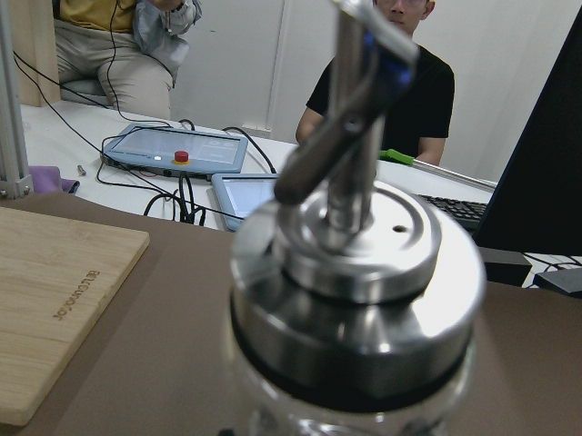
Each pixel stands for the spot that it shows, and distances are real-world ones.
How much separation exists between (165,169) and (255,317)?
0.762 m

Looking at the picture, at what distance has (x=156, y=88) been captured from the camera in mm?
1375

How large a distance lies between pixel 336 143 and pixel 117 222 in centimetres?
43.7

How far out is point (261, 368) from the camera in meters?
0.170

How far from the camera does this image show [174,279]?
17.71 inches

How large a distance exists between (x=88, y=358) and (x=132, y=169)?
602 millimetres

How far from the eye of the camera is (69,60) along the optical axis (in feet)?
4.718

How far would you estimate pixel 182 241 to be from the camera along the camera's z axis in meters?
0.511

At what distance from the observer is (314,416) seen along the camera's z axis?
0.542 feet

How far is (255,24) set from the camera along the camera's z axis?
217.3cm

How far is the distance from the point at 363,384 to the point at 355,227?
59 millimetres

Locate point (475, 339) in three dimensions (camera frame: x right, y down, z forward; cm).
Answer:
(19.3, 13.0, 44.4)

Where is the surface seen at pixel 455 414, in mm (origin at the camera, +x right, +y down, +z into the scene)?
(139, 169, 357)

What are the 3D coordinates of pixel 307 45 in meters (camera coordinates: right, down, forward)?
(0.083, -0.902, 2.215)

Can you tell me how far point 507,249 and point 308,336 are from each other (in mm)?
513

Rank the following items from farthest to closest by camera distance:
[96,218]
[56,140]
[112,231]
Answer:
1. [56,140]
2. [96,218]
3. [112,231]

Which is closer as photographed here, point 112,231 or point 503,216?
point 112,231

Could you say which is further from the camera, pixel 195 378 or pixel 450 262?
pixel 195 378

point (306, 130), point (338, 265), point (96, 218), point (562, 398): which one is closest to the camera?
point (338, 265)

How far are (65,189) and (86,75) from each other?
909 millimetres

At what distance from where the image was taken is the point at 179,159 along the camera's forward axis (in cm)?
87.8

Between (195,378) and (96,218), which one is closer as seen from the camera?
(195,378)

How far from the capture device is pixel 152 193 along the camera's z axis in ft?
2.670
